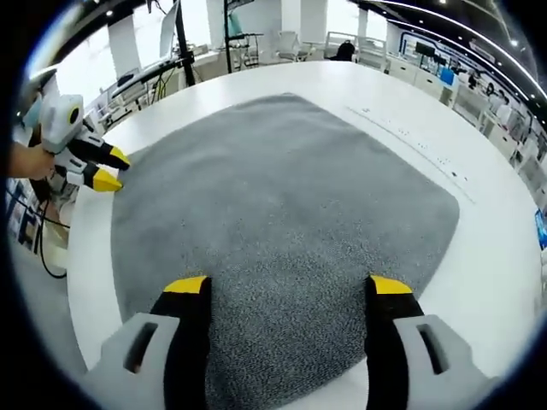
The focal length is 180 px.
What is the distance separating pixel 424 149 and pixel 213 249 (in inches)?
13.09

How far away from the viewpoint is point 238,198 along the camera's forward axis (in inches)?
6.62

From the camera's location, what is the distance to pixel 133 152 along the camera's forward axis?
0.798 ft

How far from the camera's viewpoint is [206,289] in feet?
0.353

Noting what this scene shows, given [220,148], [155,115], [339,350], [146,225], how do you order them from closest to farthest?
[339,350] < [146,225] < [220,148] < [155,115]

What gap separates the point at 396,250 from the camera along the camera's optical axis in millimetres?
130

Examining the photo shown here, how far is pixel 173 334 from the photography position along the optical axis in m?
0.049

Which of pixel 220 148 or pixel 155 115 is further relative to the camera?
pixel 155 115

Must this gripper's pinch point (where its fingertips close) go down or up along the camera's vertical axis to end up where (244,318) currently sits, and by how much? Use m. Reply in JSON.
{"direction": "down", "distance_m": 0.027}

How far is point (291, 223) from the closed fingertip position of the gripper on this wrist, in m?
0.043

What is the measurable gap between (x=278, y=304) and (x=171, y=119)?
392mm

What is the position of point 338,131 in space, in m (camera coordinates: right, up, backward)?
(0.080, 0.099, -0.241)

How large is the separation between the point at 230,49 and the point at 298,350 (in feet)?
7.901

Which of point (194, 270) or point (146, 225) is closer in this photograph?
point (194, 270)

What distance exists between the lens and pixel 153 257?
0.130 m

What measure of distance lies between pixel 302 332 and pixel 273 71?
65.9cm

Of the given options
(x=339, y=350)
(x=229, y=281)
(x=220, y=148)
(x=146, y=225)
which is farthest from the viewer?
(x=220, y=148)

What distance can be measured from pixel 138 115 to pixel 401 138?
674 mm

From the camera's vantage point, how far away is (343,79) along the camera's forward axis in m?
0.446

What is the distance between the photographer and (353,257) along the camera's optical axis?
0.130 m

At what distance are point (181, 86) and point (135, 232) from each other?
2.156 meters

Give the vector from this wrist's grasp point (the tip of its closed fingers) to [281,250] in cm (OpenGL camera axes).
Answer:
(-1.2, 1.6, -0.9)

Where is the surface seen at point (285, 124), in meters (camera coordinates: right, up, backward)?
(0.005, 0.112, -0.253)

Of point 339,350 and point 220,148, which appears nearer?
point 339,350

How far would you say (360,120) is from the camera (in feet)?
0.881

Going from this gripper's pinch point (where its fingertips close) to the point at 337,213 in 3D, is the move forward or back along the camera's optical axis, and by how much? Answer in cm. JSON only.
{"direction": "forward", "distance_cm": 2.7}

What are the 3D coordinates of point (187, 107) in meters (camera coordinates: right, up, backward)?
(-0.220, 0.214, -0.337)
